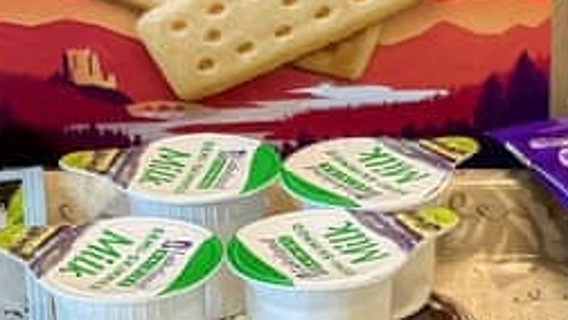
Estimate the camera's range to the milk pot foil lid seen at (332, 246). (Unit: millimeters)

Roughly 521mm.

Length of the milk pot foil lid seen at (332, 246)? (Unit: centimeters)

Roughly 5.2cm.

